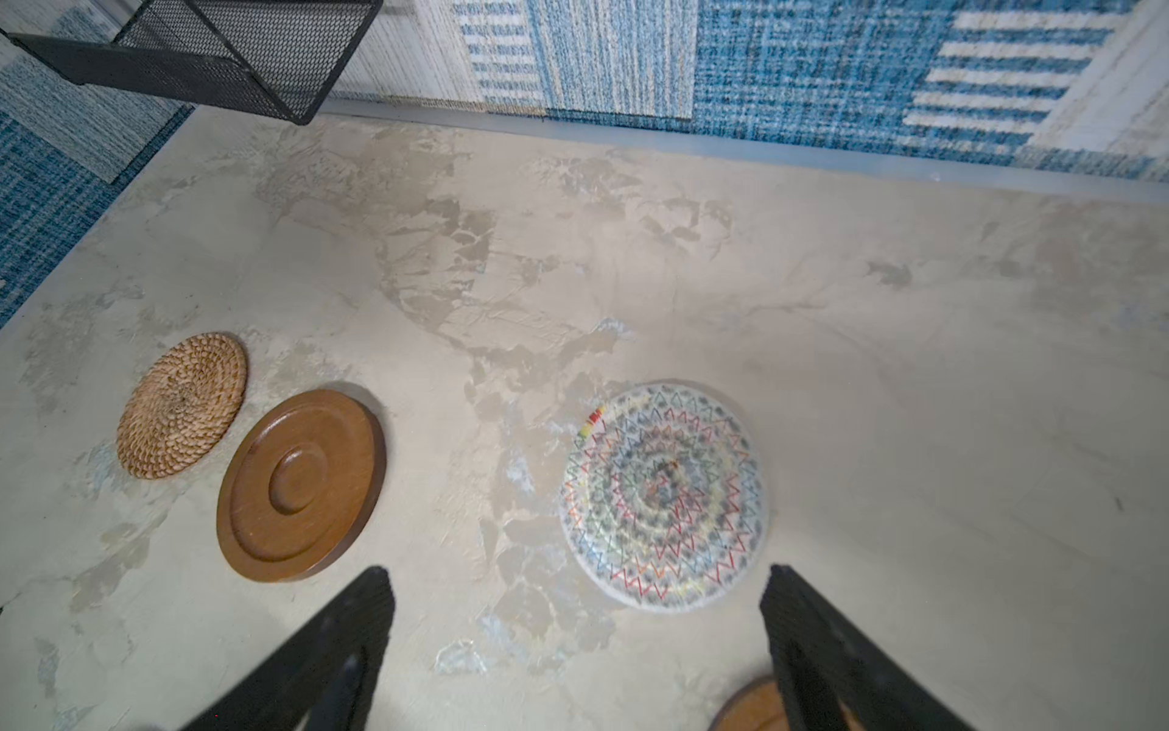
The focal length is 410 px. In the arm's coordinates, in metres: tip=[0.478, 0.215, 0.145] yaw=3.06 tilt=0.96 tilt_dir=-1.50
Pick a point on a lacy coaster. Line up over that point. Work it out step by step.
Lacy coaster: at (663, 497)
Spot straight below the gripper: (625, 590)
Error right in the image ≈ 0.022 m
Error up in the image ≈ 0.040 m
Image right, in the arm's axes = (cos(yaw), sin(yaw)) = (cos(3.06), sin(3.06)) = (-0.997, 0.082)
Image up, in the arm's axes = (-sin(yaw), cos(yaw)) = (-0.082, -0.997)
Move = error right × image right + error up × image up = 0.022 × (-0.997, 0.082) + 0.040 × (-0.082, -0.997) = (-0.025, -0.038) m
Target = tip + move = (0.478, 0.215) + (-0.025, -0.038) = (0.453, 0.177) m
Distance to move = √((-0.025)² + (-0.038)²) = 0.045 m
Lined up to begin with (within 0.02 m)? 0.045 ≥ 0.02, so no
